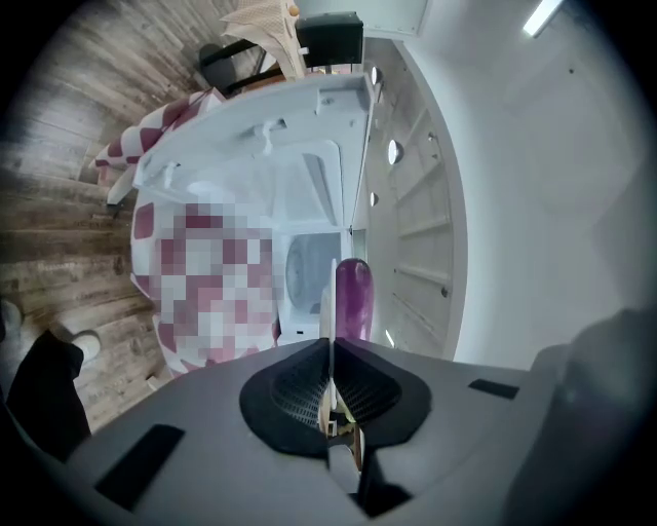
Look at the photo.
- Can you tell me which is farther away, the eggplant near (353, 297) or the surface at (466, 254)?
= surface at (466, 254)
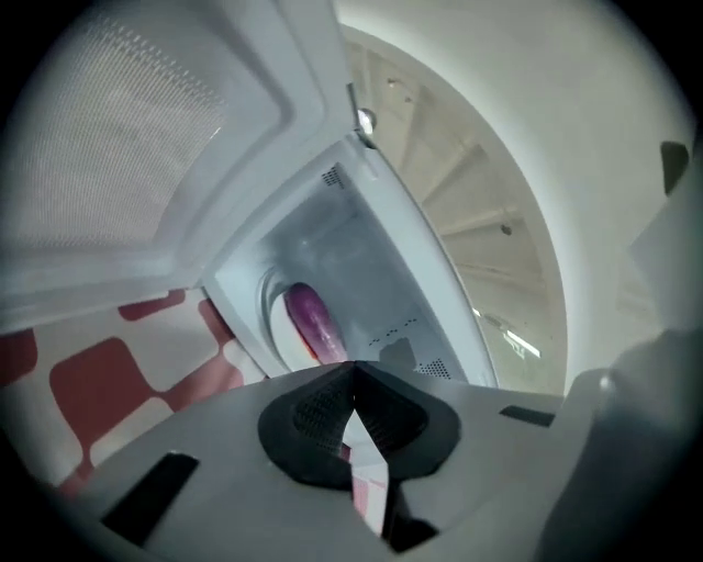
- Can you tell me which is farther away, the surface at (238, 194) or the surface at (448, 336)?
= surface at (448, 336)
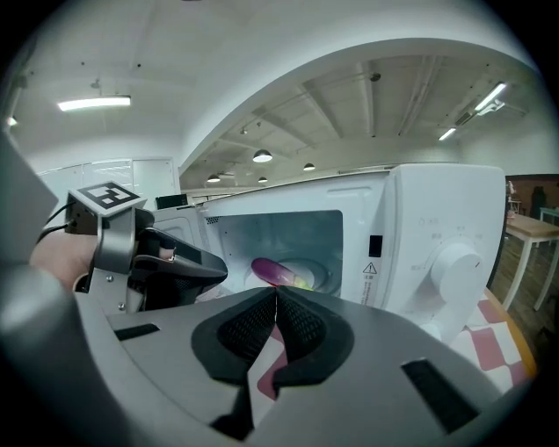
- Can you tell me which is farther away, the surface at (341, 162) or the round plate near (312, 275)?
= surface at (341, 162)
